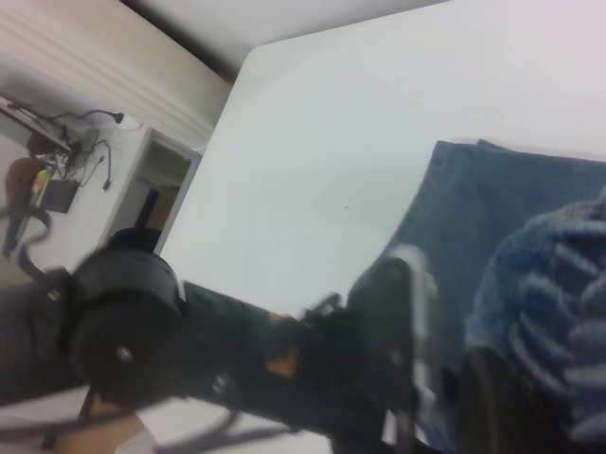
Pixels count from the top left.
Question: So how far away from us is the spot at pixel <65, 199> in this picture (cm)? A rough figure will do. Number only.
Answer: 227

Question: Guess how far the spot at pixel <590, 60> is from the lens. I need it in cm. A rough figure will do. Number only.
Answer: 45

Question: Between the spot at pixel <590, 60> and the spot at pixel <65, 199>, how far is it (cm)? A rough figure will do. Number only.
Answer: 214

